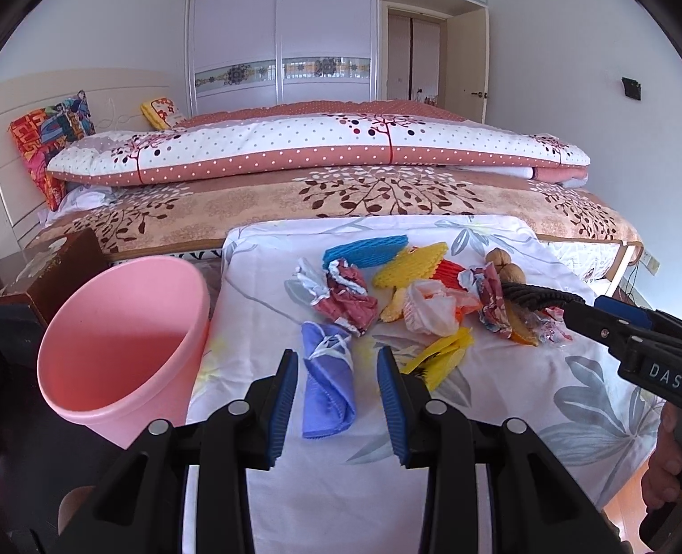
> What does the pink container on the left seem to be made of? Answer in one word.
Plastic
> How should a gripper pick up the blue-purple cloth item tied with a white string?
Pinch it gently across its narrow width
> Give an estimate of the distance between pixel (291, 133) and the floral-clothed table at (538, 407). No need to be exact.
65 centimetres
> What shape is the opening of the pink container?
Round
